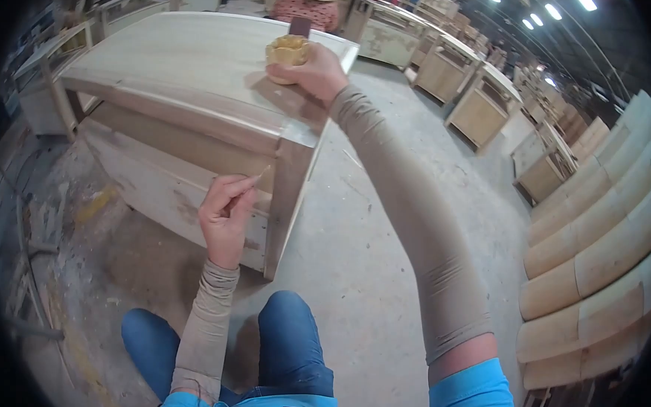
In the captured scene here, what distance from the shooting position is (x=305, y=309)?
1.888ft

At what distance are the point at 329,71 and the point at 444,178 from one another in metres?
1.426

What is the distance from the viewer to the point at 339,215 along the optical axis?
1.091 metres

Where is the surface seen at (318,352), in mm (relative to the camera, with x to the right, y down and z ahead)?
(-19, 388, 503)

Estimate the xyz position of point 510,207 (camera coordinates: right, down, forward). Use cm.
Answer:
(167.7, 6.7, 157.4)

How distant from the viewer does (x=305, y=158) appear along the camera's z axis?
25.7cm

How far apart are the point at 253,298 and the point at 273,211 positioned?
22.00 inches

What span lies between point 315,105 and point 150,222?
3.188ft

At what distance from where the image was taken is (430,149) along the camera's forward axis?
1551mm

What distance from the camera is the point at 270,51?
9.95 inches

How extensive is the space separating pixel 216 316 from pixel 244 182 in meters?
0.194

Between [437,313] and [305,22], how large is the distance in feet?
1.416

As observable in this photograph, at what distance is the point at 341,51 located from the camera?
0.431 metres

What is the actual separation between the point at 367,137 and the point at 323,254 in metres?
0.789

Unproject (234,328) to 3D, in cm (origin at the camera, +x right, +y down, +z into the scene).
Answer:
(-32.8, 45.2, 68.6)

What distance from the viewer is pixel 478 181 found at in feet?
5.301

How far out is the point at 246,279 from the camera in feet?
2.452

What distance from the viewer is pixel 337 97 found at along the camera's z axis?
233mm
